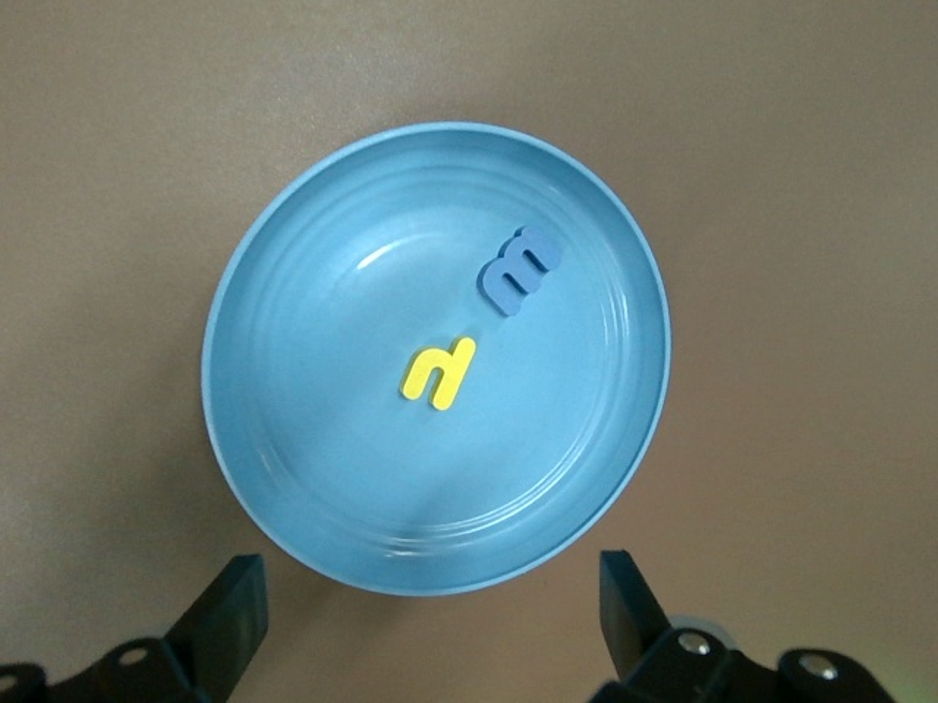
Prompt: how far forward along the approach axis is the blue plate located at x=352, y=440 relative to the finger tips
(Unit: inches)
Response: Something like 3.2 inches.

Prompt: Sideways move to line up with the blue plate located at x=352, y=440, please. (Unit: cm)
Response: Around 4.0 centimetres to the left.

